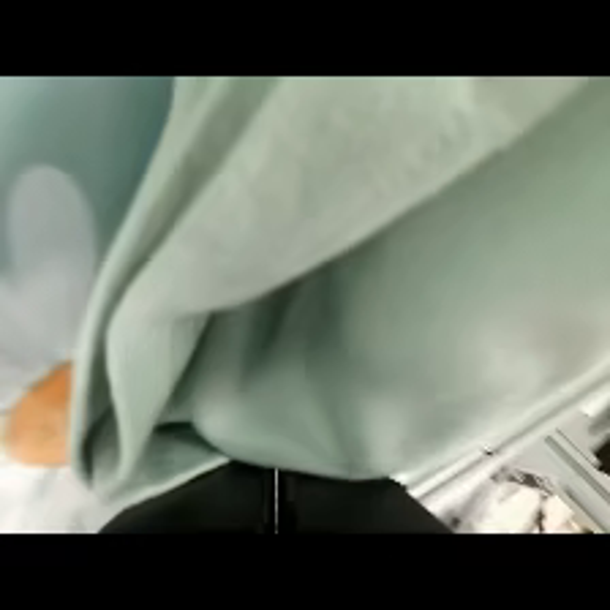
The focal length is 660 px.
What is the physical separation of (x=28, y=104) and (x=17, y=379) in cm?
5.6

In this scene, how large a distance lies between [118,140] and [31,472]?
0.084 m

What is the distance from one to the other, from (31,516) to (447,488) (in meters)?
0.273

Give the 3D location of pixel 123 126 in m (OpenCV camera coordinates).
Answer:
(-0.025, -0.029, 0.102)

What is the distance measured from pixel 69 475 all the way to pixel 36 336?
0.163ft

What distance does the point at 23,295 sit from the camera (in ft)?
0.371

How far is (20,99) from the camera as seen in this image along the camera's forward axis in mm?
90

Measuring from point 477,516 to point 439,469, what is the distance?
0.136 metres

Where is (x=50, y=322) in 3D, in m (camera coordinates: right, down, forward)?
(-0.043, 0.001, 0.121)

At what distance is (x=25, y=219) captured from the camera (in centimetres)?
10.3

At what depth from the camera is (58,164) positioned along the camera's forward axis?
10.0 centimetres

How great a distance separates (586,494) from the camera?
1.277 ft

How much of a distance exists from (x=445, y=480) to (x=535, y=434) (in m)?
0.071

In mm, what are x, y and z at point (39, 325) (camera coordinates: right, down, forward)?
(-45, 2, 120)

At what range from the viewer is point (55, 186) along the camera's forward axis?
10.2 cm

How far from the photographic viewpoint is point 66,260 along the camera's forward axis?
4.46 inches

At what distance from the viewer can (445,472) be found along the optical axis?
367 mm

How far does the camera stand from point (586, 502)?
388 millimetres
